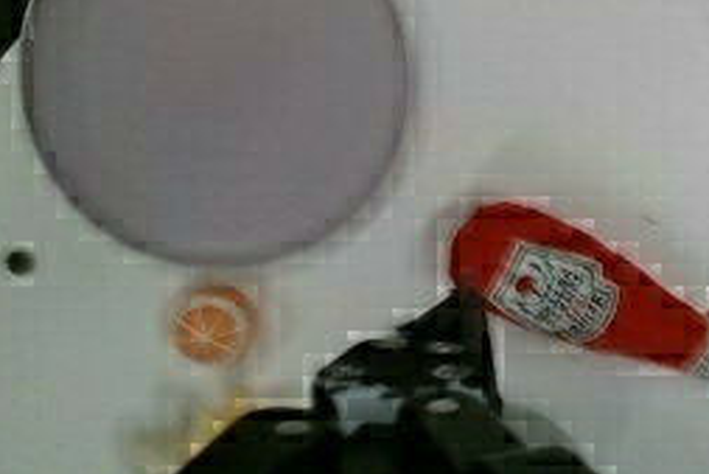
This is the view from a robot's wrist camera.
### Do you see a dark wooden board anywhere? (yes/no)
no

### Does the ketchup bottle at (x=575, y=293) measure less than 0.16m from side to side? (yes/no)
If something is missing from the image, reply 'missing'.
yes

